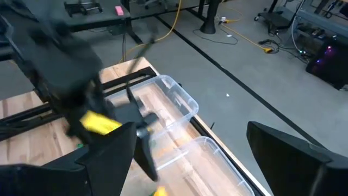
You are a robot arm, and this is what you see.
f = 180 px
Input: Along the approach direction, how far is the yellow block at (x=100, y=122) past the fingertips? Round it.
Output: 0.11 m.
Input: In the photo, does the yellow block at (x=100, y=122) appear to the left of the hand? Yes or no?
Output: Yes.
